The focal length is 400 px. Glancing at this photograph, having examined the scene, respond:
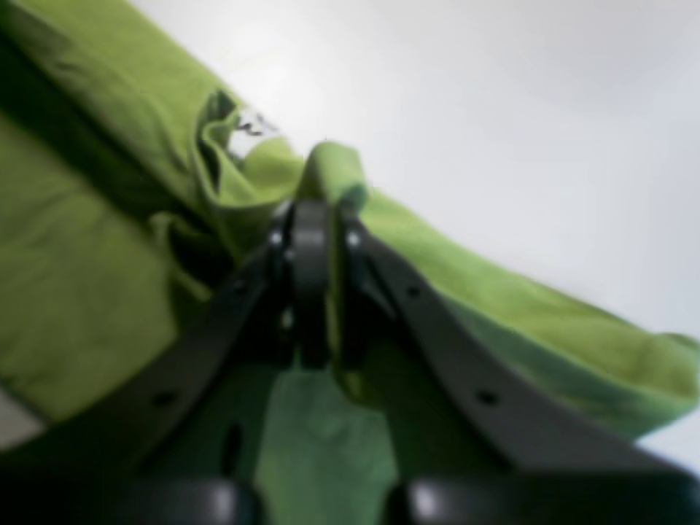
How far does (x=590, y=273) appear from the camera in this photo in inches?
9.40

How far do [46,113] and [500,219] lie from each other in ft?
0.783

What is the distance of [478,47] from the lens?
0.839ft

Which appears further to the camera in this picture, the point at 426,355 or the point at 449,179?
the point at 449,179

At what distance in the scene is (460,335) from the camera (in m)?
0.072

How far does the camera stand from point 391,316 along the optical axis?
0.081m

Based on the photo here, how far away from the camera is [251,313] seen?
0.257 feet

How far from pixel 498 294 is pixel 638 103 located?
18.0 cm

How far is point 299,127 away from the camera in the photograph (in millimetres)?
220

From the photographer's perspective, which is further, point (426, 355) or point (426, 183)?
point (426, 183)

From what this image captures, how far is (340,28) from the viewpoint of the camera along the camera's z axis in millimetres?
240

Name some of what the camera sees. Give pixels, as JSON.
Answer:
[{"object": "cloth", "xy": [334, 164]}, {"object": "small white tag", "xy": [249, 129]}]

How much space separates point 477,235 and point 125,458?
8.28 inches

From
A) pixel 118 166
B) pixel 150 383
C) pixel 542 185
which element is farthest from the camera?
pixel 542 185

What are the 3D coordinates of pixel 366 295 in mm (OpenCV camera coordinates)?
(4, 7, 90)

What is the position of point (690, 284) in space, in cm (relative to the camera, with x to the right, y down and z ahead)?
(20.3, 1.3, 24.9)

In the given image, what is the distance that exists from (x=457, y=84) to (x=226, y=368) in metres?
0.237

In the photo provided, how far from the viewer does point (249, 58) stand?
223 millimetres
